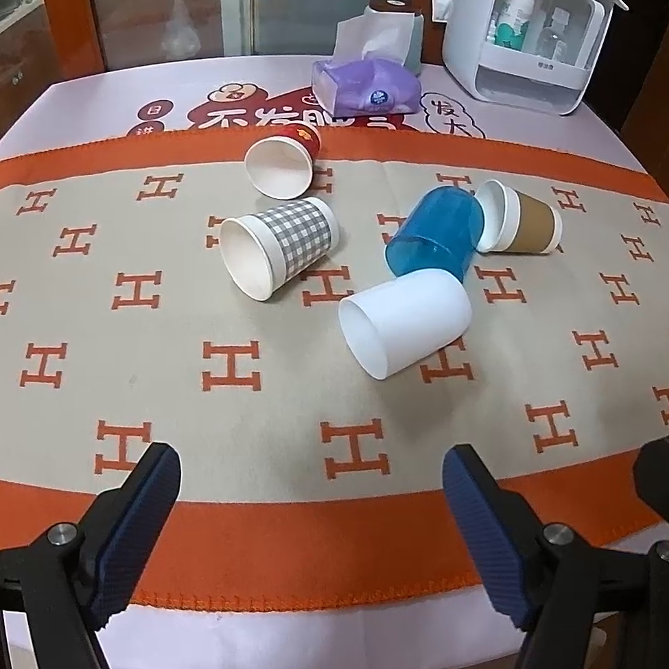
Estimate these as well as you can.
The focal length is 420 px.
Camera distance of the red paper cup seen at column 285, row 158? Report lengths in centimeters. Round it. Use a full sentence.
The distance between the lens and the red paper cup seen at column 285, row 158 is 41 centimeters.
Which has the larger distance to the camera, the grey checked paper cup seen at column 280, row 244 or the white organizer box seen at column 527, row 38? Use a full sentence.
Of the grey checked paper cup seen at column 280, row 244 and the white organizer box seen at column 527, row 38, the one with the larger depth is the white organizer box.
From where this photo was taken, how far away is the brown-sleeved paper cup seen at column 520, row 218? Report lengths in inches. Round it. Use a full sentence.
The distance between the lens and the brown-sleeved paper cup seen at column 520, row 218 is 15 inches.
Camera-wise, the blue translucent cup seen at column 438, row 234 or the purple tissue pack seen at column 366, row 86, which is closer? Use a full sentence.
Between the blue translucent cup seen at column 438, row 234 and the purple tissue pack seen at column 366, row 86, the one that comes first in depth is the blue translucent cup.
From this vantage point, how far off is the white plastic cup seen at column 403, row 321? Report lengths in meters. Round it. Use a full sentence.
From the viewpoint of this photo, the white plastic cup seen at column 403, row 321 is 0.30 meters away.
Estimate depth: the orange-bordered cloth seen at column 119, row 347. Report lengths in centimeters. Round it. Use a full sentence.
The orange-bordered cloth seen at column 119, row 347 is at a depth of 34 centimeters.
